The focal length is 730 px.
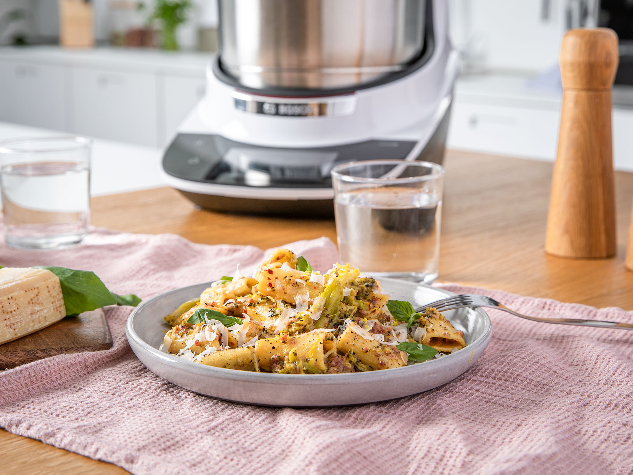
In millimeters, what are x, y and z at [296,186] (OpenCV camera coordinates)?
(-27, -70, 1013)

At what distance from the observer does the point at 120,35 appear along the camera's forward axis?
4828 mm

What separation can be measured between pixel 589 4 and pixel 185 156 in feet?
8.26

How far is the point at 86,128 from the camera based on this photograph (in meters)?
4.26

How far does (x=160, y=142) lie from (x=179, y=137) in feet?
9.03

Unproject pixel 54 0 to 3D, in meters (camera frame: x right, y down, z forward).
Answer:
(-1.77, -1.60, 4.93)

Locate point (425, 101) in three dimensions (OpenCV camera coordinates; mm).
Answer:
(165, -206, 1102)

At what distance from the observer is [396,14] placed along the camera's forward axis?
1072 millimetres

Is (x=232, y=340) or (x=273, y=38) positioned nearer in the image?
(x=232, y=340)

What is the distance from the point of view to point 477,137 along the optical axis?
278 cm

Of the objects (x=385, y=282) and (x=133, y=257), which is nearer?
(x=385, y=282)

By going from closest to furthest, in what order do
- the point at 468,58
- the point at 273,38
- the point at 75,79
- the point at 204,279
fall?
1. the point at 204,279
2. the point at 273,38
3. the point at 468,58
4. the point at 75,79

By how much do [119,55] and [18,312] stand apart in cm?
373

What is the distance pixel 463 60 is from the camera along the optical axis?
345cm

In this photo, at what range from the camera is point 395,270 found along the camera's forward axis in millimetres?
766

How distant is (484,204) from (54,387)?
82cm

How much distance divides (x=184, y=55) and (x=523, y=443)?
162 inches

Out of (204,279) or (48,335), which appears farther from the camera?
(204,279)

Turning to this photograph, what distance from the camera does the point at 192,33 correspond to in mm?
4520

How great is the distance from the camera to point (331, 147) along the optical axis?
107 cm

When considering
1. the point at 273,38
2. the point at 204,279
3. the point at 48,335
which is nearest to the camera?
the point at 48,335

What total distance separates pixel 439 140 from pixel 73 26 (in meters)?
4.03

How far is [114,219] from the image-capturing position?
111 centimetres
